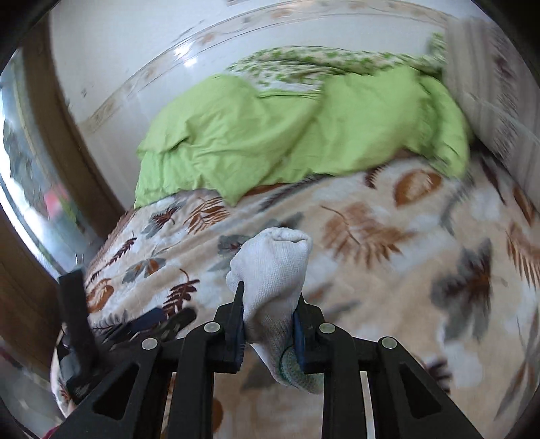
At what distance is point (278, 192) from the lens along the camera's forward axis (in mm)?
458

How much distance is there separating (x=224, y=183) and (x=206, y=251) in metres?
0.17

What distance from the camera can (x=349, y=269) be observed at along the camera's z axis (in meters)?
0.26

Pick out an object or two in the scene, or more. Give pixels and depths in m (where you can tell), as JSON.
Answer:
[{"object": "white wall", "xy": [135, 51]}, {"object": "blanket", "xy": [405, 253], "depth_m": 0.243}, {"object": "white knitted glove", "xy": [275, 267], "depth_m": 0.097}]

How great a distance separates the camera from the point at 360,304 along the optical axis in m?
0.22

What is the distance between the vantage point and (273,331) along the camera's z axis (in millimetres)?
92

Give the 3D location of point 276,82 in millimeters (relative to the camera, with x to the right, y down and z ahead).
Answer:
(26, -382, 424)

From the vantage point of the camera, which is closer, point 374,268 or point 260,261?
point 260,261

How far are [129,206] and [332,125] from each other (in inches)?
45.10

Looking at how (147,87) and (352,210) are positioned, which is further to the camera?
(147,87)

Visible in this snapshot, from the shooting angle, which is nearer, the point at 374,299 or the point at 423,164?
the point at 374,299

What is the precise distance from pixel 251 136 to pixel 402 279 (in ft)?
1.35

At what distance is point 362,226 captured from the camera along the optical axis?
1.020ft

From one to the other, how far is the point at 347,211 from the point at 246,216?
7.95 inches

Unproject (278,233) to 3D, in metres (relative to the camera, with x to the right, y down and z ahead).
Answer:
(0.007, 0.000, 0.116)

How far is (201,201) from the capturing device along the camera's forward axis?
0.54 metres

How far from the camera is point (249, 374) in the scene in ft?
0.64

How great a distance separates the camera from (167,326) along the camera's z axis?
0.557 ft
